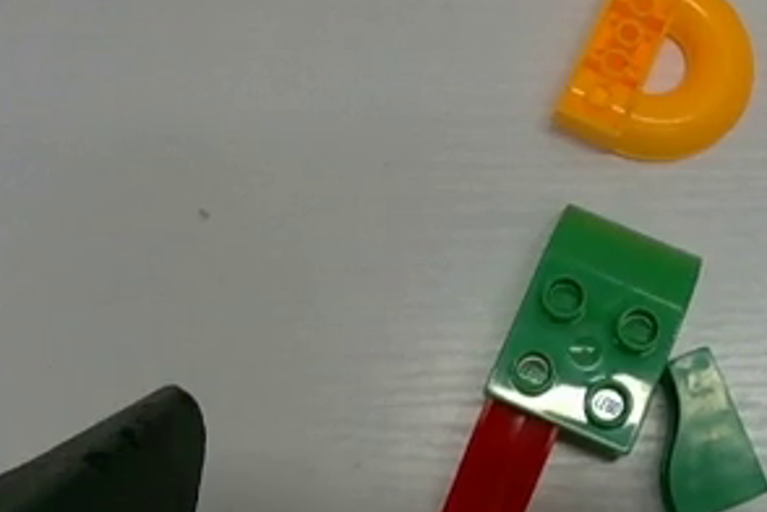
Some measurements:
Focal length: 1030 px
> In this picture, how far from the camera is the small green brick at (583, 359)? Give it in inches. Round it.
8 inches
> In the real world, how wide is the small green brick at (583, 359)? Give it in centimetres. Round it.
3 centimetres
